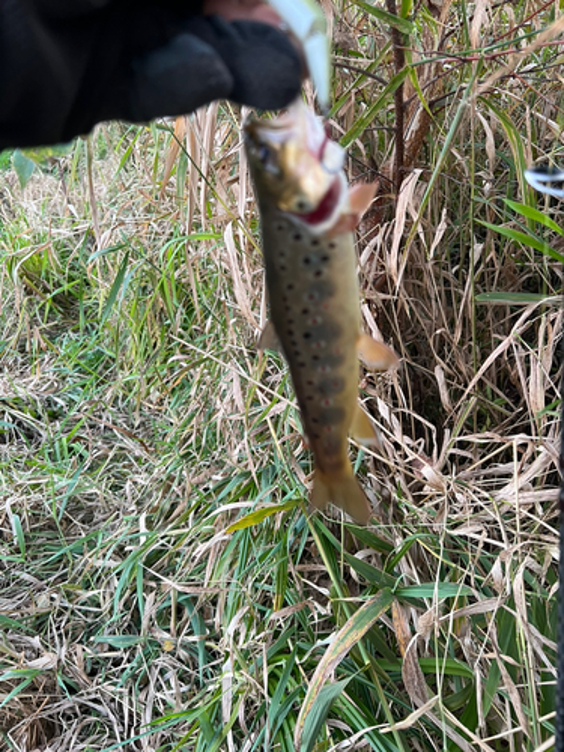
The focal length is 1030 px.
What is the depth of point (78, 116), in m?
0.393
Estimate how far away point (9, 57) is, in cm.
36.4
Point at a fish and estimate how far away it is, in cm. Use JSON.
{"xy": [316, 291], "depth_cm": 40.9}
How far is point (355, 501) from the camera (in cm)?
47.4
